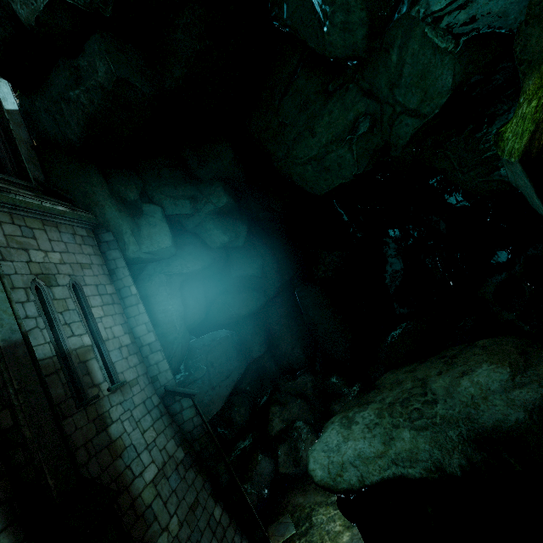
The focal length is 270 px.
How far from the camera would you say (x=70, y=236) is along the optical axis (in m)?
7.94

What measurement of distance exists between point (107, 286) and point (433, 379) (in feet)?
31.1

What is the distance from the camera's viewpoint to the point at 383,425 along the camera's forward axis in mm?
6316

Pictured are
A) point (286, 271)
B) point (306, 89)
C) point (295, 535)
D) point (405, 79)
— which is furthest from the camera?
point (286, 271)

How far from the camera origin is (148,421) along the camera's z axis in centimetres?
748

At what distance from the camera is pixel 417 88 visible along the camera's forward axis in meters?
5.34

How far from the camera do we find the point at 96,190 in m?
8.85

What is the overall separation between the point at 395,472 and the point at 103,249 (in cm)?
988

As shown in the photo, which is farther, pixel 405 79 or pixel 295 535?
pixel 295 535

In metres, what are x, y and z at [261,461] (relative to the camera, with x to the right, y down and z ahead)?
(-0.49, 9.56, 13.63)

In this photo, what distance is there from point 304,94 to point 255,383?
575 inches

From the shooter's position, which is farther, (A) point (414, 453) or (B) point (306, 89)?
(B) point (306, 89)

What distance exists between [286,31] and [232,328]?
1366cm

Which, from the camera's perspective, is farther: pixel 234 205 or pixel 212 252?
pixel 212 252

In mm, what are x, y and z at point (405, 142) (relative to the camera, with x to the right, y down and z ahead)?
(3216, -3094, 6492)

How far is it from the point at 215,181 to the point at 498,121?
28.1 feet

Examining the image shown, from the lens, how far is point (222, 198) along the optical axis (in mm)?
10719

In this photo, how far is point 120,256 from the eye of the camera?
9.02 meters

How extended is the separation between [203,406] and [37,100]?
12.5 metres

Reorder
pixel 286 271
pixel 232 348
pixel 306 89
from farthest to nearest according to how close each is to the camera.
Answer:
pixel 286 271, pixel 232 348, pixel 306 89

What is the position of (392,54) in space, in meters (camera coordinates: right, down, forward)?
(2.35, -4.22, 5.29)

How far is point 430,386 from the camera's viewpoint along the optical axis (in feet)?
21.5

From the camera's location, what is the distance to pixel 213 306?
15367mm
